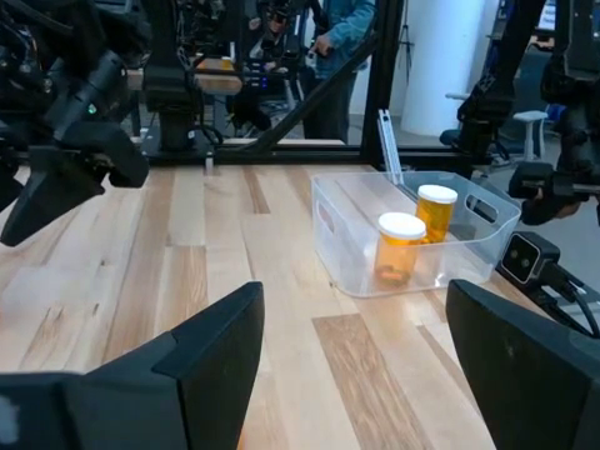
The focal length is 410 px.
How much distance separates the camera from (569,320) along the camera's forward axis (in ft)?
1.236

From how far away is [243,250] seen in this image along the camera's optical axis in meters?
0.470

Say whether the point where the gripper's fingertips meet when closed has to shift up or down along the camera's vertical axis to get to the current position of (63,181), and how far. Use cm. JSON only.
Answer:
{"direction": "up", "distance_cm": 5.5}

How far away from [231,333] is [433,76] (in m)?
3.755

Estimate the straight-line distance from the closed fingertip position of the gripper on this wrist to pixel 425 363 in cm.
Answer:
24.8

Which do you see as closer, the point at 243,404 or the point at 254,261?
the point at 243,404

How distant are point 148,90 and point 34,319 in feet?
1.384

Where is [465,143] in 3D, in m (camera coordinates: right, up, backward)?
(0.366, 0.180, -0.873)

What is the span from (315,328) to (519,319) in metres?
0.289

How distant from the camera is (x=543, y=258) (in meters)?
0.396

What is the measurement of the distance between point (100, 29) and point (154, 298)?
244 millimetres

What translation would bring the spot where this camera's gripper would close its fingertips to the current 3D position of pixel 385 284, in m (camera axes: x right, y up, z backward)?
(0.069, -0.039, -0.288)

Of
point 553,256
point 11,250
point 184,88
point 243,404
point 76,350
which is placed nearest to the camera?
point 243,404

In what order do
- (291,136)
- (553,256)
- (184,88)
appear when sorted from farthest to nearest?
1. (291,136)
2. (184,88)
3. (553,256)

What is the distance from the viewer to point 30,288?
0.382 m

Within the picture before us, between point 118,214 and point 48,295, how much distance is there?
6.97 inches

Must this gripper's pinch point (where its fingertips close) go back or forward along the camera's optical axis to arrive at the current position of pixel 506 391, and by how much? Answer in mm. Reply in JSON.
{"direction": "back", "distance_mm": 34}

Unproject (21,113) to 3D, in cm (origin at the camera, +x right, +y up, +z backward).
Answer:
(-21.9, 8.8, -33.0)

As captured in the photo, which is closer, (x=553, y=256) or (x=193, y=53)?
(x=553, y=256)

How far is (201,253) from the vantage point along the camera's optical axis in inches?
18.04

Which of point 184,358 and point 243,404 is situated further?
point 243,404

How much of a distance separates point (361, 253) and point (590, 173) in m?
0.235

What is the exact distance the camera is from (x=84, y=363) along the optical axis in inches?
11.99

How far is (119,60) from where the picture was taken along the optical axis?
0.401 m

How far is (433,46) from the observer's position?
10.962 ft

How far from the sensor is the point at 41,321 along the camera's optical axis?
0.343m

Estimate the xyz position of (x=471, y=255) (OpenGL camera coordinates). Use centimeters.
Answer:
(17.9, -3.2, -41.2)
